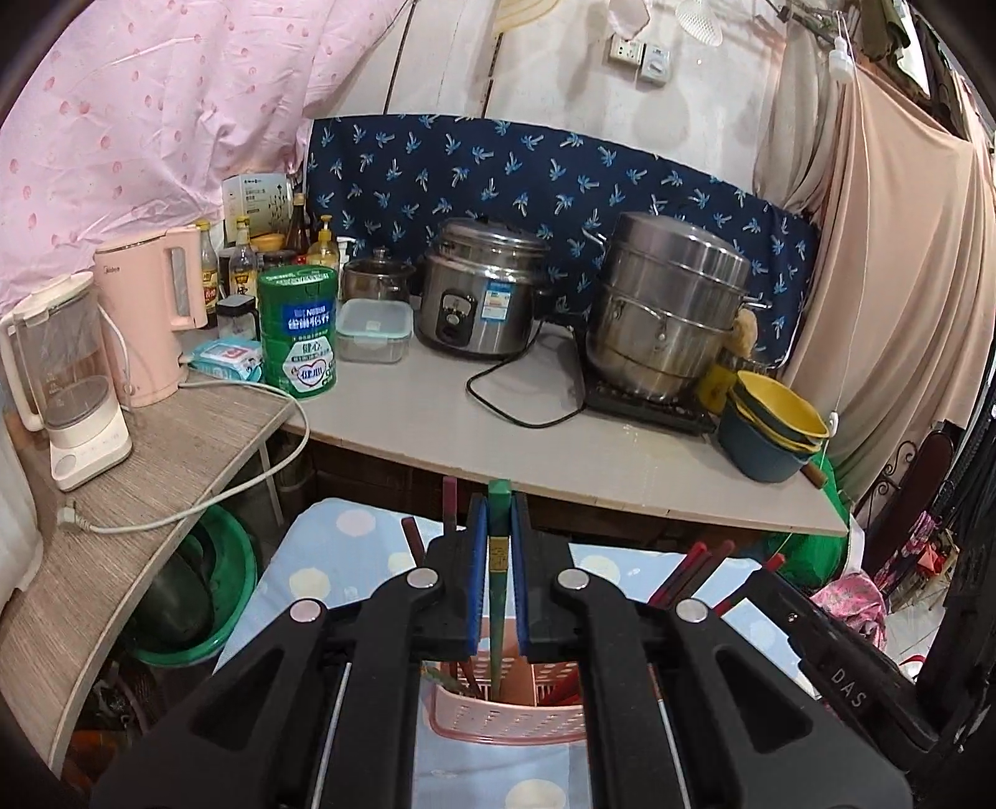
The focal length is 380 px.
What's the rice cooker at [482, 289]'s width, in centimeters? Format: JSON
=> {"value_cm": 22.2}
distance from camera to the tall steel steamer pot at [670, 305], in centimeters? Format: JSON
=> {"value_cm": 57.1}
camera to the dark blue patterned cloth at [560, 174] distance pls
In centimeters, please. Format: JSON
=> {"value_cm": 79.1}
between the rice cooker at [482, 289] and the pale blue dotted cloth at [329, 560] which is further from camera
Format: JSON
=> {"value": "rice cooker"}
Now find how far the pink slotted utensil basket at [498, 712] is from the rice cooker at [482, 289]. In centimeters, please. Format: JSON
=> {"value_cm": 63.7}
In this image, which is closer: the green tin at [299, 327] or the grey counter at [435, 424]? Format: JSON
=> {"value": "green tin"}
